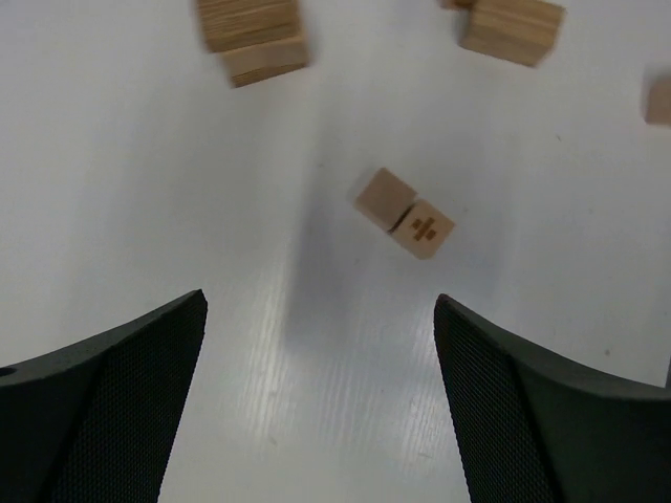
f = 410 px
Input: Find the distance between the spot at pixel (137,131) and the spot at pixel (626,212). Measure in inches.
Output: 14.7
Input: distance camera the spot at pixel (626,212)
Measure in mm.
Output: 302
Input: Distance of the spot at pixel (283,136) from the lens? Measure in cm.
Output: 30.8
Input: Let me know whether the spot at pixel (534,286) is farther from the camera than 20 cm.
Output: yes
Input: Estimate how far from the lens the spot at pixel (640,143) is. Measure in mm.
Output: 303
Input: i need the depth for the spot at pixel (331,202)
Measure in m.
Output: 0.306
